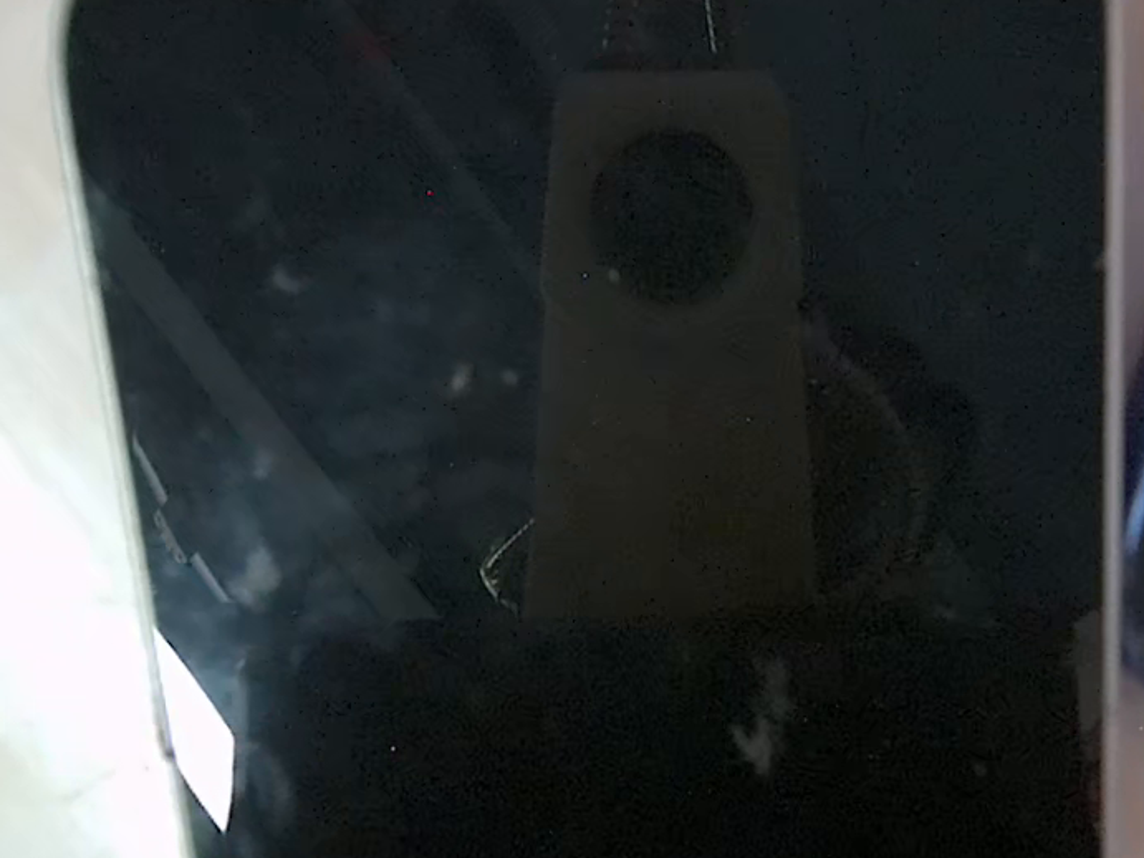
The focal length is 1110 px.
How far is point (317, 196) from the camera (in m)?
0.076
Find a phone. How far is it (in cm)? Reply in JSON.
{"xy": [682, 588], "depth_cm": 8.1}
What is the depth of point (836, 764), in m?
0.083
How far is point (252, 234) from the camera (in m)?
0.077
